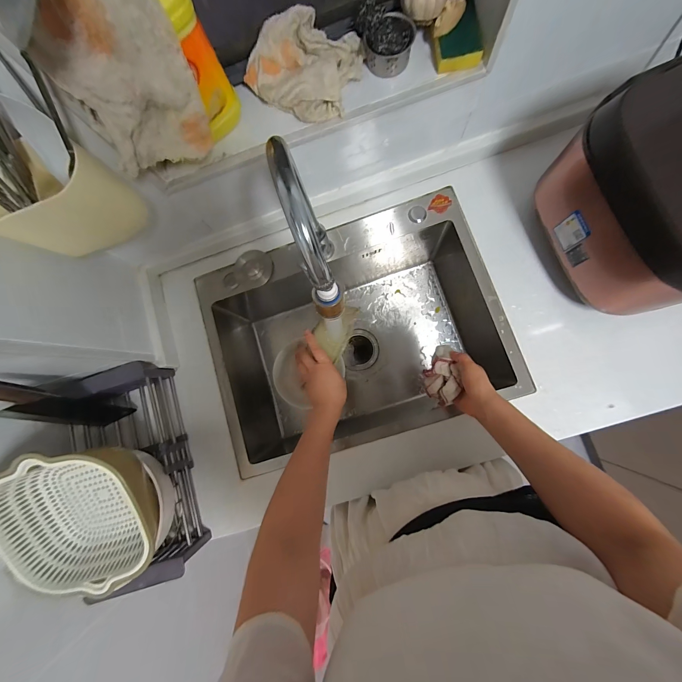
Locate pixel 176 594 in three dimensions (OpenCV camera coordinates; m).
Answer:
(-0.375, 0.581, 0.670)

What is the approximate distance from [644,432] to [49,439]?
1480mm

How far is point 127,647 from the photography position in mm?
567

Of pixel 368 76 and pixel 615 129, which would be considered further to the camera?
pixel 368 76

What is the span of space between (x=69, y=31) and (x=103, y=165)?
139 millimetres

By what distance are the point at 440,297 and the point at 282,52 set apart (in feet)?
1.91

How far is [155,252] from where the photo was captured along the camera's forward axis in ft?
2.05

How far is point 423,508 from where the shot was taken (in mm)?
394

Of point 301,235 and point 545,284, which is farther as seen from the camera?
point 545,284

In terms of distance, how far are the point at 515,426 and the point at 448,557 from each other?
193mm

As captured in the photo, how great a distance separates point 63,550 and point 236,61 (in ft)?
2.77

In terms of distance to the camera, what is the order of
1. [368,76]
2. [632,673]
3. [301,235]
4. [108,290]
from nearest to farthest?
[632,673]
[301,235]
[368,76]
[108,290]

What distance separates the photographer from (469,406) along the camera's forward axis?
47.0cm

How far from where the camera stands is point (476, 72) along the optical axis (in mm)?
441

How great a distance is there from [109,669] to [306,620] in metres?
0.57

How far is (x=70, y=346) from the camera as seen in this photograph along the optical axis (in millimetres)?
440

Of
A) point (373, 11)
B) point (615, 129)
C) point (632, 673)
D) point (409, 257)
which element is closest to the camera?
point (632, 673)

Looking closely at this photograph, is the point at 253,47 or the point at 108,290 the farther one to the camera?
the point at 108,290

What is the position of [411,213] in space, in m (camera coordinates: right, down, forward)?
(0.153, -0.273, 0.625)

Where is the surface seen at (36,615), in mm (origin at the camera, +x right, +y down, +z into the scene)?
(-470, 424, 453)

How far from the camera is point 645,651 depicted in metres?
0.16

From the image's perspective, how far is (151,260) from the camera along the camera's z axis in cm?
63.2

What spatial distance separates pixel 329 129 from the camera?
456mm
